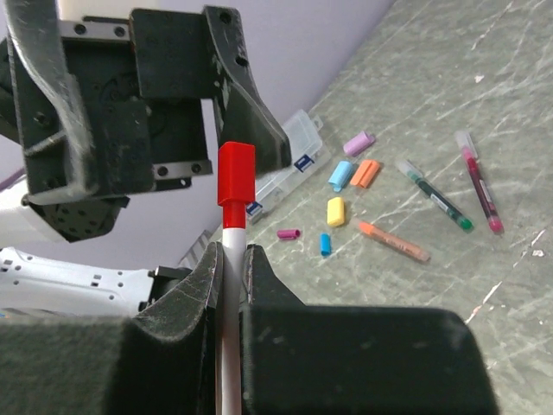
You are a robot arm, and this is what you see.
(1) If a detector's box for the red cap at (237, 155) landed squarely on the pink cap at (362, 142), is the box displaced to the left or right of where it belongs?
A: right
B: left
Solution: A
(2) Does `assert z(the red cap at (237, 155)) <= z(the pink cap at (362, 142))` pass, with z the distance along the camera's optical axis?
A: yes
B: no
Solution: A
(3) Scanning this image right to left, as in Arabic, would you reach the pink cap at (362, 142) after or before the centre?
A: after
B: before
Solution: B
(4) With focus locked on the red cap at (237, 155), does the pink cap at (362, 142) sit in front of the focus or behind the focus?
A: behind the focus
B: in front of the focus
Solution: A
